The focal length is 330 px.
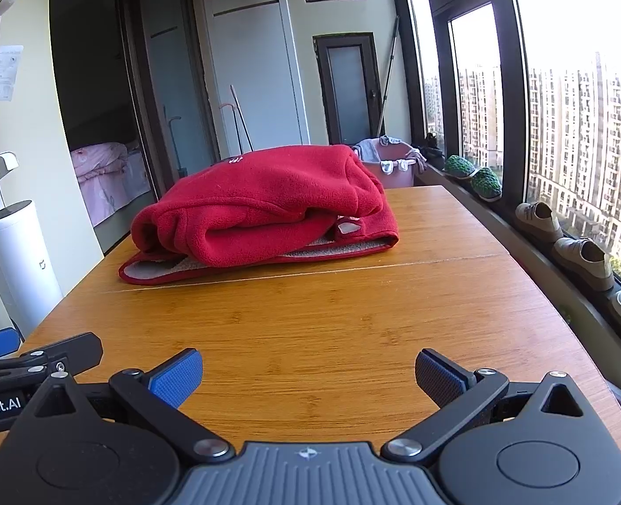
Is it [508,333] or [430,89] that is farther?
[430,89]

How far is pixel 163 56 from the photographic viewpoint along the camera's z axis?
6.899 feet

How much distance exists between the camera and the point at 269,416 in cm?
20.6

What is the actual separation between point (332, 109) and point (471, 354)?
2.484 m

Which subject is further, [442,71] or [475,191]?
[442,71]

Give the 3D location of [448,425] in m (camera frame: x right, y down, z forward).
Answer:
(0.032, 0.039, 0.062)

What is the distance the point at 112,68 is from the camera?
210.5 centimetres

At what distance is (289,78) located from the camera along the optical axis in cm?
226.3

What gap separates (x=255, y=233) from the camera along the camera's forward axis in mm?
383

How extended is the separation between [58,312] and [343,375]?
42.3 cm

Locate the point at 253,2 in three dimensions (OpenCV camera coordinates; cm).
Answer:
(-42.7, -193.8, 196.0)

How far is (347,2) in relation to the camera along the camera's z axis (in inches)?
77.52

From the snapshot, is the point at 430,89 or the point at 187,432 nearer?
the point at 187,432

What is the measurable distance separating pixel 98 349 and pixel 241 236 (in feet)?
0.777

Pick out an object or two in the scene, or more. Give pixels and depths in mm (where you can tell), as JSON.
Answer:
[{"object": "pink laundry basket", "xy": [388, 160]}, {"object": "table", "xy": [326, 327], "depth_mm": 286}]

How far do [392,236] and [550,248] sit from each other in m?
0.832

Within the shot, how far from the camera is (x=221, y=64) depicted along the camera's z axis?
2.195 m

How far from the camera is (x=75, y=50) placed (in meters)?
1.987
